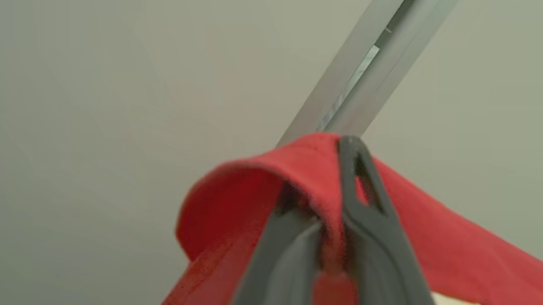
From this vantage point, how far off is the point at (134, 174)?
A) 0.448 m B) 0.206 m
A
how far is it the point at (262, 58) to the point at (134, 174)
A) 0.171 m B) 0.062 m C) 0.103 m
A
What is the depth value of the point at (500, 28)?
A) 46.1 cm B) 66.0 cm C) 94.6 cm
A
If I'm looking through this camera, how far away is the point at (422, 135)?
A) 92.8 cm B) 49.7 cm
B
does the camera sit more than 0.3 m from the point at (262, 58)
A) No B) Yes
B
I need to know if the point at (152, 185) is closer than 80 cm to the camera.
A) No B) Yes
B
